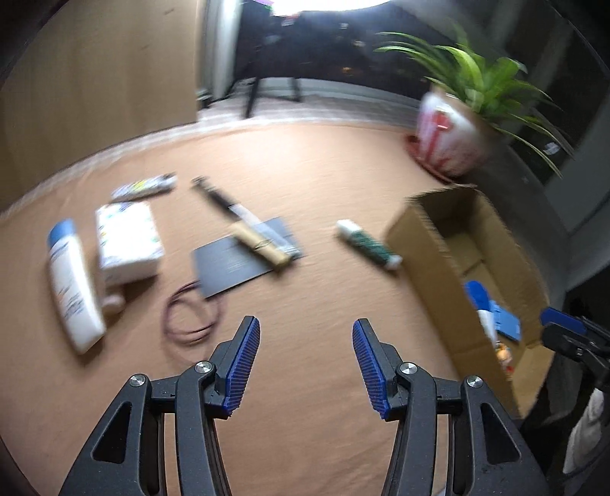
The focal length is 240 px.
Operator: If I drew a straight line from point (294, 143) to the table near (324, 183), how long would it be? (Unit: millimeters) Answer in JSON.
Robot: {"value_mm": 92}
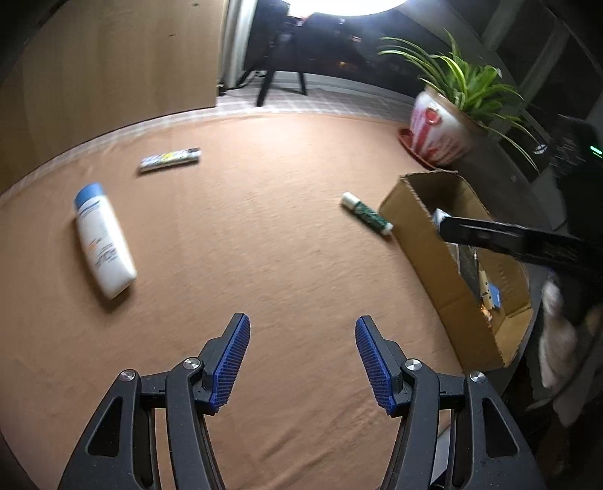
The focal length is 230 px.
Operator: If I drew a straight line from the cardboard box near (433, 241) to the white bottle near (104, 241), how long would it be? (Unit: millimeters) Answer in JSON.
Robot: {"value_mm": 331}
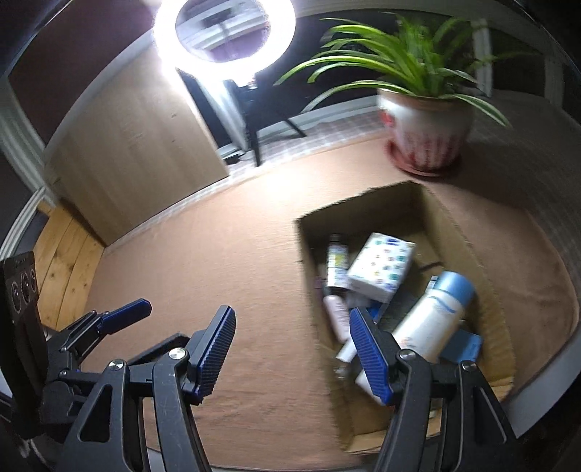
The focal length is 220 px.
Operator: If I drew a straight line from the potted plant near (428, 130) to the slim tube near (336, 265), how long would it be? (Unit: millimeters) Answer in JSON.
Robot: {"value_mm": 229}
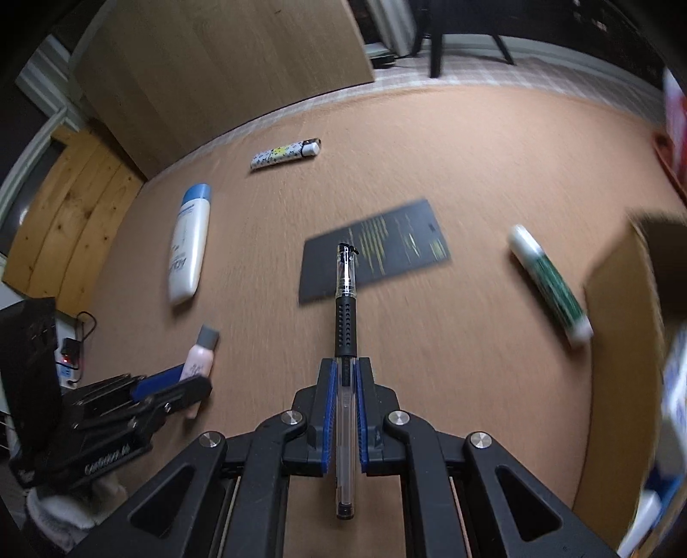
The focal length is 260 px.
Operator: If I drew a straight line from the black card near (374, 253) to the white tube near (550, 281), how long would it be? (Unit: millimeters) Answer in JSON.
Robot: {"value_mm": 108}
